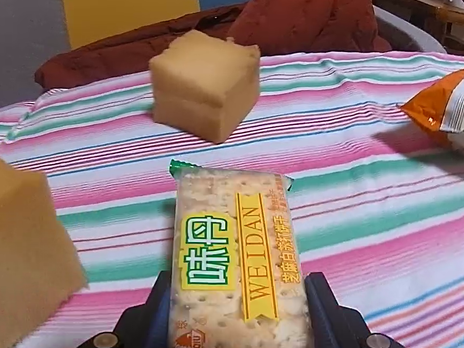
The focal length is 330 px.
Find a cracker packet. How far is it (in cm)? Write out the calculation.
Location: (237, 261)
Endpoints: (171, 276), (302, 282)
Span in pixels = sqrt((302 - 171)**2 + (282 - 276)**2) = 131 px
True span ~ 4.6 cm
Depth = focal length * true span / span in pixels = 330 * 4.6 / 131 = 11.6 cm
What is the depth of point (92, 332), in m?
0.134
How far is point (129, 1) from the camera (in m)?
0.716
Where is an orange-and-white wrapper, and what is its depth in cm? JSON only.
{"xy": [463, 114], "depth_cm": 18.0}
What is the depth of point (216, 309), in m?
0.101
